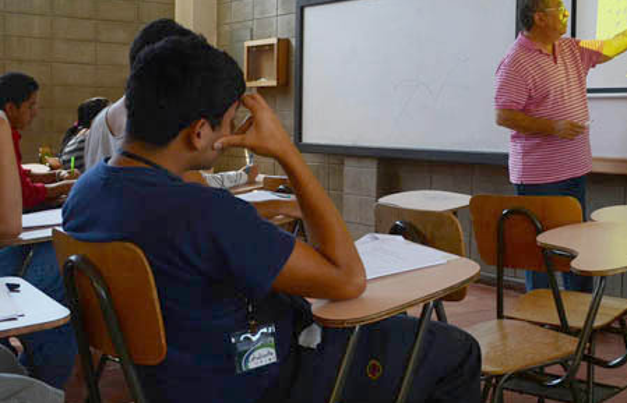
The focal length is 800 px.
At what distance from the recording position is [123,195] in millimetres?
1404

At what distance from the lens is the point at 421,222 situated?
2147 mm

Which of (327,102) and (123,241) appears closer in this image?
(123,241)

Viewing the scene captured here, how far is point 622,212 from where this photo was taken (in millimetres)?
2517

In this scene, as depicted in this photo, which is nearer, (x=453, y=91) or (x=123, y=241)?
(x=123, y=241)

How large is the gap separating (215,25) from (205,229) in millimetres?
6855

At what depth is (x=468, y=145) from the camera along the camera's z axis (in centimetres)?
492

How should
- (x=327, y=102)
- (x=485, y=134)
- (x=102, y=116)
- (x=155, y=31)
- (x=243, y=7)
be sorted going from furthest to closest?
1. (x=243, y=7)
2. (x=327, y=102)
3. (x=485, y=134)
4. (x=102, y=116)
5. (x=155, y=31)

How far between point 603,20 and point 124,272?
11.1 feet

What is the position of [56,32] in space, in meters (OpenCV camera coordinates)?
(-2.35, -1.55, 7.41)

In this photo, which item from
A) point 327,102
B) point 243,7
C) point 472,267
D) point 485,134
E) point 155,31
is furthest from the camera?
point 243,7

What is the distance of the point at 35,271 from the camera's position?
101 inches

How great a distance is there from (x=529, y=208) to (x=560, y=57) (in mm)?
1182

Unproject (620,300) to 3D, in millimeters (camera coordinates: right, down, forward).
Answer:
(1006, 325, 2576)

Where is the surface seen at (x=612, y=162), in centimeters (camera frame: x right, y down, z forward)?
(155, -20, 405)

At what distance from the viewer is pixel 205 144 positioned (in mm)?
1460

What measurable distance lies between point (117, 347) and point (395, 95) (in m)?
4.28

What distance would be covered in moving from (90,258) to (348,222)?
4.60 m

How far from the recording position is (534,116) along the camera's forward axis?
324 centimetres

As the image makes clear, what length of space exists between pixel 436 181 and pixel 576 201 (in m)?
3.02

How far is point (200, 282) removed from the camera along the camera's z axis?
139 cm

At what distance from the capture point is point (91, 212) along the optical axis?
147 cm

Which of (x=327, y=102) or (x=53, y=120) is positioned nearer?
(x=327, y=102)
